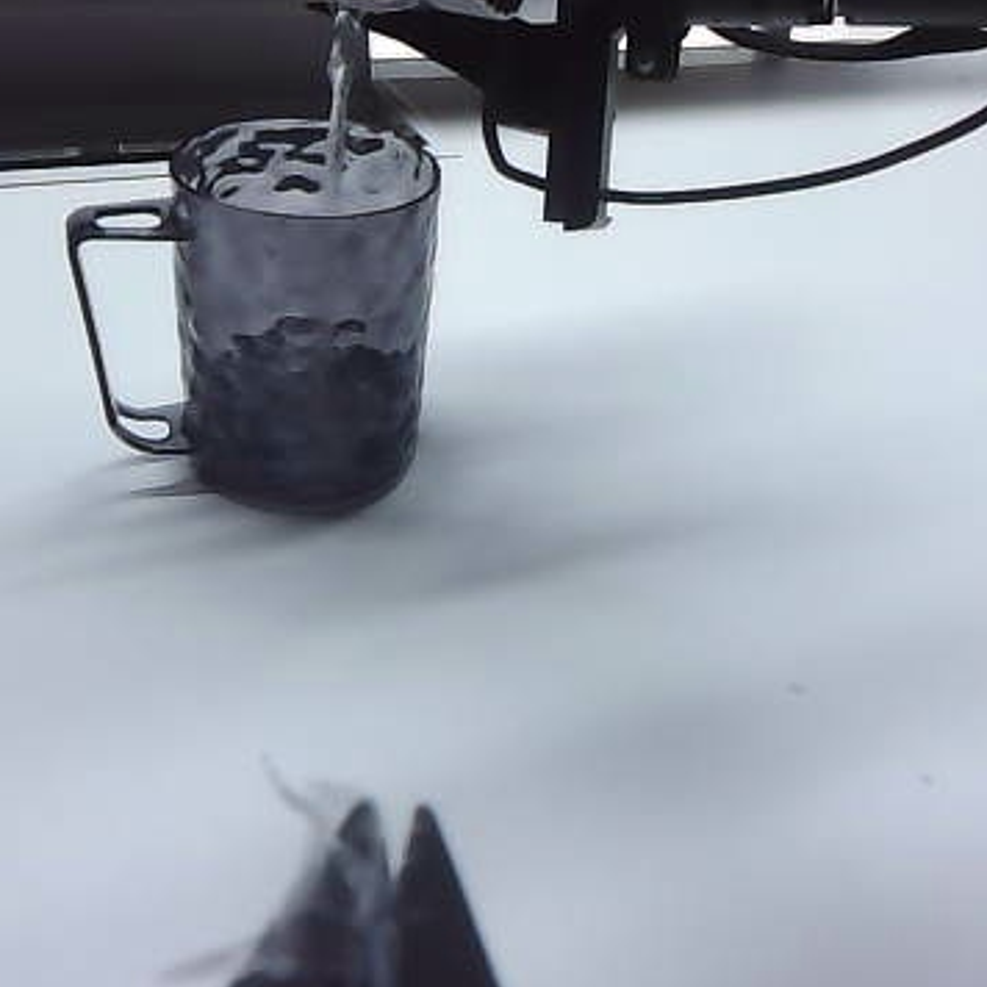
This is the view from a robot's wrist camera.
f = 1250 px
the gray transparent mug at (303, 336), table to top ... 9.5 centimeters
